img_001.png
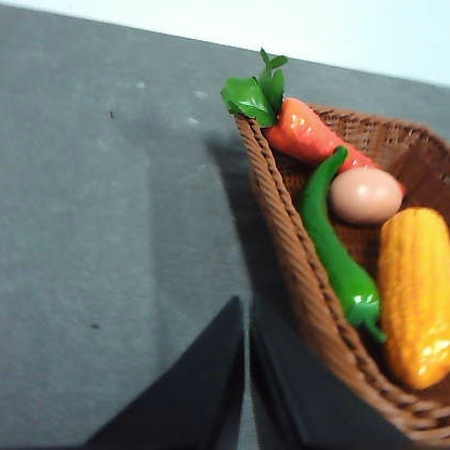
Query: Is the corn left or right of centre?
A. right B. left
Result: A. right
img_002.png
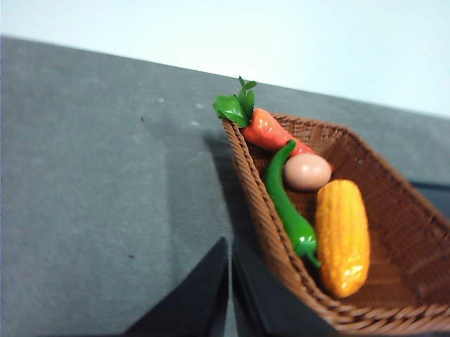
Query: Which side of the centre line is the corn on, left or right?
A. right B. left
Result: A. right
